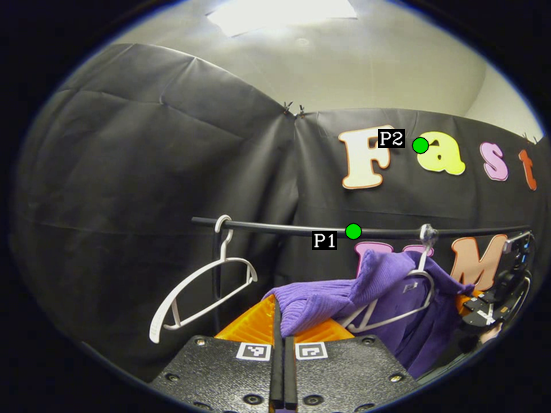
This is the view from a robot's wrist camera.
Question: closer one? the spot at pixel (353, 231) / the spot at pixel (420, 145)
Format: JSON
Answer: {"value": "spot at pixel (353, 231)"}

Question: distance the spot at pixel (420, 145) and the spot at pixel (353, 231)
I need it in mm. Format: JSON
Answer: {"value_mm": 653}

